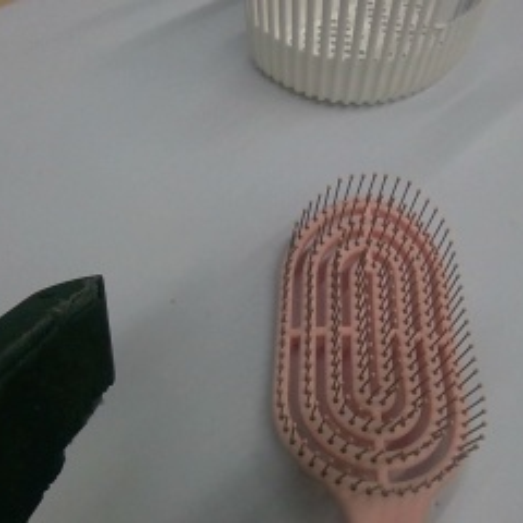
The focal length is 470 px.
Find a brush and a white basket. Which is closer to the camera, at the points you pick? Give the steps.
Brush: pixel (378, 386), depth: about 17.2 cm
White basket: pixel (354, 51), depth: about 23.4 cm
Compare the depths: 17.2 < 23.4
Closer to the camera: brush
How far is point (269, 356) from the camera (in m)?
0.19
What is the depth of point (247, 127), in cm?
25.8
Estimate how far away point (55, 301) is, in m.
0.08
